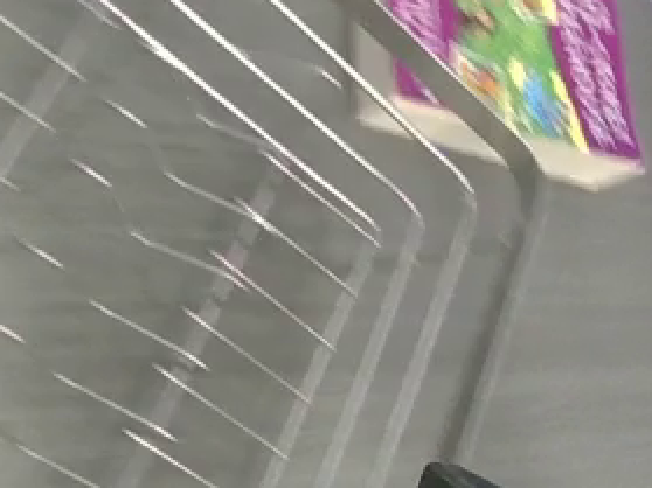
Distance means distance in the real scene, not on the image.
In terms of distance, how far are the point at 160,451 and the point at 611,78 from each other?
0.39m

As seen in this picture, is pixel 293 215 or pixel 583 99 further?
pixel 583 99

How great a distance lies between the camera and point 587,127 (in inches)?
23.17

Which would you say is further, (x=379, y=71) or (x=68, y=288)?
(x=379, y=71)

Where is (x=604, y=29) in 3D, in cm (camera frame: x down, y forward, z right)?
(-13.2, 63.3, 17.1)

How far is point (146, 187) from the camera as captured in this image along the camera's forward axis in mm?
421

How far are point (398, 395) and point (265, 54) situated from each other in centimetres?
18.9

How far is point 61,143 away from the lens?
400mm

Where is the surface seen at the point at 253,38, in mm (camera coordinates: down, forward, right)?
(-104, 485, -38)

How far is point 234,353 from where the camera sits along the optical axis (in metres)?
0.43

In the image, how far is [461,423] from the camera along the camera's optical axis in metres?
0.51

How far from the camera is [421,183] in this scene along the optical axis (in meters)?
0.53

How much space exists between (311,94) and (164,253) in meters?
0.13

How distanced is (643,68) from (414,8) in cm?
24.2

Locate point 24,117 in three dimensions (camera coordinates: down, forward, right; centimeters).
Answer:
(-5.5, 39.2, -13.0)

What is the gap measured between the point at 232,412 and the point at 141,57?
0.566 feet

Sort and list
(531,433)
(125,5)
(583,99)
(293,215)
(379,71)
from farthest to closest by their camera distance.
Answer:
(583,99), (531,433), (379,71), (293,215), (125,5)

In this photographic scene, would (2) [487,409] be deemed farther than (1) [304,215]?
Yes

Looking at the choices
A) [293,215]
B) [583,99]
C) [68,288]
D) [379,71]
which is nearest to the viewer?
[68,288]

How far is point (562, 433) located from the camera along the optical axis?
558 millimetres

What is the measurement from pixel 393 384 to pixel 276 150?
0.14 m

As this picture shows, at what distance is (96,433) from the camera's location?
1.230 ft

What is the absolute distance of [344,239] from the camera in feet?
1.61
